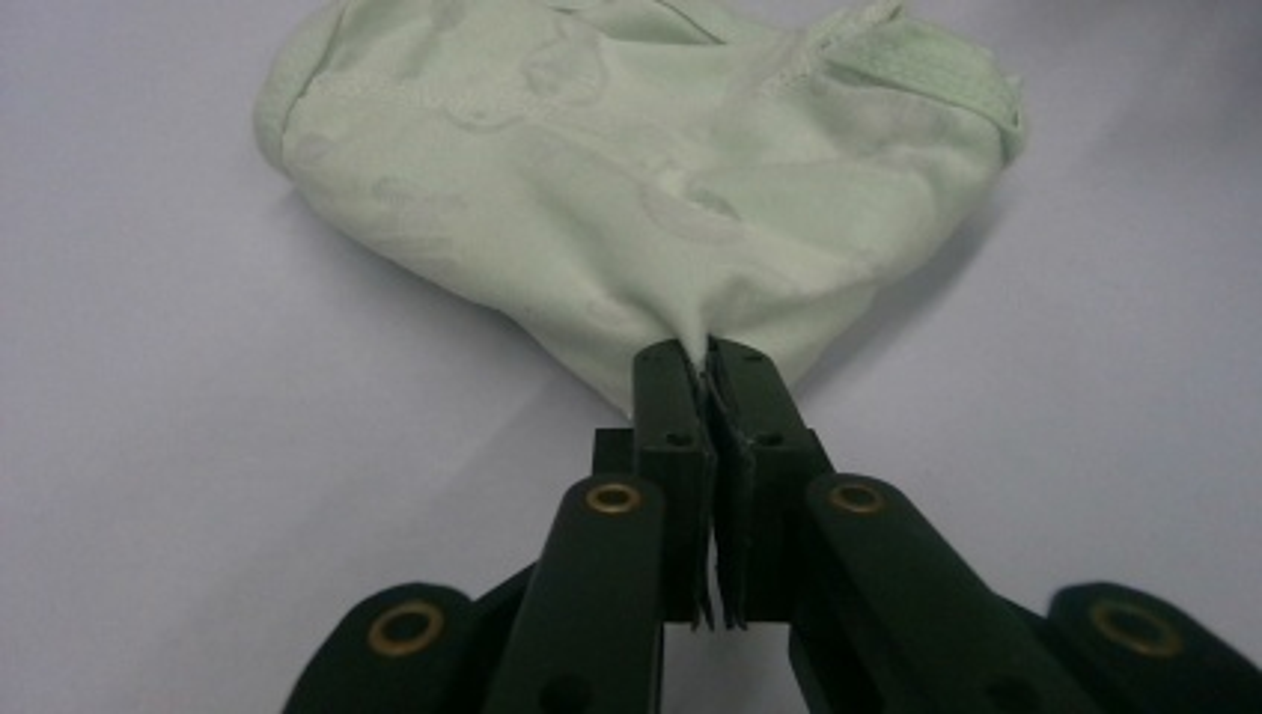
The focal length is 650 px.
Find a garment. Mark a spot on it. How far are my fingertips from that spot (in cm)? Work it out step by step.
Where the fingertips would meet: at (686, 400), depth ≈ 11.4 cm
Garment: at (656, 171), depth ≈ 11.4 cm
Ahead = object depth − fingertip depth = 11.4 − 11.4 = 0.0 cm
Right of the fingertips ≈ -0.5 cm
Down from the fingertips ≈ -4.0 cm
Straight-line distance = √(ahead² + right² + down²) = √(0.0² + (-0.5)² + (-4.0)²) = 4.0 cm
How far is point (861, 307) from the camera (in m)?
0.109
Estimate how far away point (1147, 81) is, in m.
0.168
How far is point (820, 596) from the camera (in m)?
0.070
